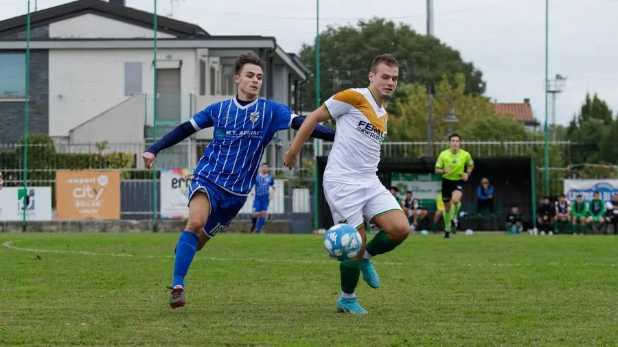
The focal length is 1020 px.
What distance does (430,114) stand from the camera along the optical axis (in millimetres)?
36969

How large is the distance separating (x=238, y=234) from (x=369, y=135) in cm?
1598

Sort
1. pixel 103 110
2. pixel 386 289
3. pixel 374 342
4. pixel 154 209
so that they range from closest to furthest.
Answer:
pixel 374 342, pixel 386 289, pixel 154 209, pixel 103 110

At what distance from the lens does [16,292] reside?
9117 mm

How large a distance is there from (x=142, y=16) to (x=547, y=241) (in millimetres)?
18652

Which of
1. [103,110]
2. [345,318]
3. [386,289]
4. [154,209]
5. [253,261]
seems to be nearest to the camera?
[345,318]

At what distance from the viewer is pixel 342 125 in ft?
27.7

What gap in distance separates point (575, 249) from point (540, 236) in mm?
7766

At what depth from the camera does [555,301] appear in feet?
27.8

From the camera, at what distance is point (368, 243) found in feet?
27.9

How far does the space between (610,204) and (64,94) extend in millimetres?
18989

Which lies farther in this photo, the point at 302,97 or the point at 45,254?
the point at 302,97

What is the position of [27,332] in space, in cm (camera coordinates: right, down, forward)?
(-179, 101, 651)

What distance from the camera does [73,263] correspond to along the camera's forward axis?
12758mm

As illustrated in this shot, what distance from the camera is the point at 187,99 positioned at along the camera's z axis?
109 ft

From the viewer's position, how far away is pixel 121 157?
28.9 meters

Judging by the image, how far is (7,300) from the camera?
8438 millimetres

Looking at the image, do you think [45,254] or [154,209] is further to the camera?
[154,209]

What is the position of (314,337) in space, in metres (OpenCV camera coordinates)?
(0.04, 1.02, 6.34)

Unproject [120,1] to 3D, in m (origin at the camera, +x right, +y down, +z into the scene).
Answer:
(-8.12, -7.41, 43.91)

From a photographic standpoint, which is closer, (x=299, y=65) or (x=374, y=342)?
(x=374, y=342)

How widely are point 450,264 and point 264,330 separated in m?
6.61

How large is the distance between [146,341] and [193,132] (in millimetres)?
3002
